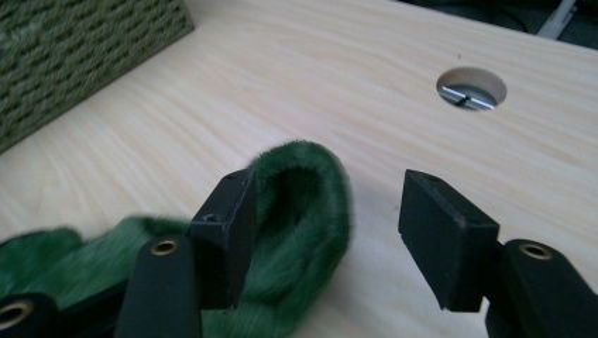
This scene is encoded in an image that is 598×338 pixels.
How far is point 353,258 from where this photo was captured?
17.7 cm

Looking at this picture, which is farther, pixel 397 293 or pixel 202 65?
pixel 202 65

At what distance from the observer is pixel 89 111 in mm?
292

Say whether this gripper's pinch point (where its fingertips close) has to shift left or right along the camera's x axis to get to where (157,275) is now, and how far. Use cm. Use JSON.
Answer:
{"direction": "left", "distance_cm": 3.6}

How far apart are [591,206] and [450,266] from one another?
0.16 meters

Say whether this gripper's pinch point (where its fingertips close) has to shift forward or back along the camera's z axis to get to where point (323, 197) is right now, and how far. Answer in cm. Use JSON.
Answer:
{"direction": "forward", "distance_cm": 2.9}

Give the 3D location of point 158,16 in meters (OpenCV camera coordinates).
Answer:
(-0.144, -0.157, 0.313)

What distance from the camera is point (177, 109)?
0.27 metres

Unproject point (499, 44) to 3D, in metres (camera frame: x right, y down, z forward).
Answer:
(0.171, -0.106, 0.258)

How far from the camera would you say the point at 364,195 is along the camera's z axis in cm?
19.8

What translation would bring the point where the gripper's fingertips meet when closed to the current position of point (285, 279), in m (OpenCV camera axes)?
(-0.015, 0.048, 0.038)

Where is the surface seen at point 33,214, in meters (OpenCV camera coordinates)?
(-0.202, 0.035, 0.231)

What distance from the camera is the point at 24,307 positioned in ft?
0.18

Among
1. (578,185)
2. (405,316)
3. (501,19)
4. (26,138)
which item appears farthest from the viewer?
(501,19)

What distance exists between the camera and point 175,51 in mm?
330

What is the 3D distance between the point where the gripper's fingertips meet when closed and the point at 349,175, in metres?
0.10

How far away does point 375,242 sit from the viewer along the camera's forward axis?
0.18 m

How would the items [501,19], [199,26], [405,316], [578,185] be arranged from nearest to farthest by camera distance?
1. [405,316]
2. [578,185]
3. [199,26]
4. [501,19]

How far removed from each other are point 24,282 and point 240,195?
15.1 cm

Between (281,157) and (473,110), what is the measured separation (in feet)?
0.53

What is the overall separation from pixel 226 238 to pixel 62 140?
28.8cm

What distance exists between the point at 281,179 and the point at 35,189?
0.23 m

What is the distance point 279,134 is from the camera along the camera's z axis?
238 millimetres

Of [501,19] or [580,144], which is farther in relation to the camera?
[501,19]

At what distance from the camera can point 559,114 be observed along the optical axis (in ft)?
0.69

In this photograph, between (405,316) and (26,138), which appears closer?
(405,316)

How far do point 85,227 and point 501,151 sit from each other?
0.954ft
